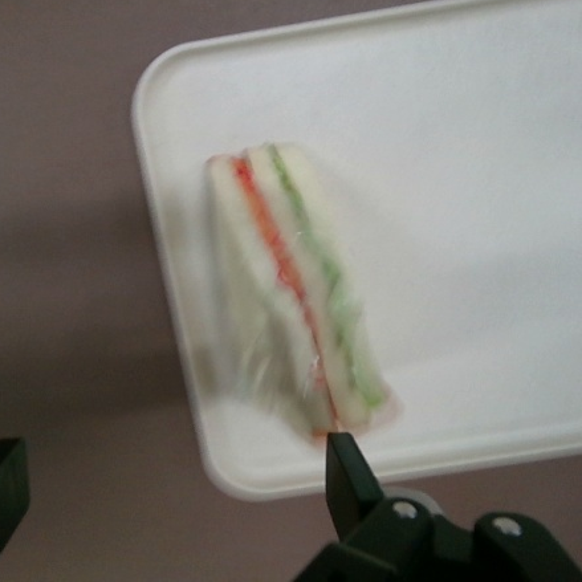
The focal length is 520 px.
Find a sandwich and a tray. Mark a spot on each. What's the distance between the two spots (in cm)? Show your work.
Sandwich: pixel (296, 291), depth ~ 27.6 cm
Tray: pixel (508, 145), depth ~ 27.7 cm
Difference in the image plane ~ 13.9 cm
Depth difference = 27.7 - 27.6 = 0.1 cm
Straight-line distance = sqrt(difference in the image plane**2 + depth difference**2) = sqrt(13.9**2 + 0.1**2) = 13.9 cm
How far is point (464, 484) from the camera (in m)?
0.334
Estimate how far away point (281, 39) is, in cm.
26.3
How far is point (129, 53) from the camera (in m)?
0.265
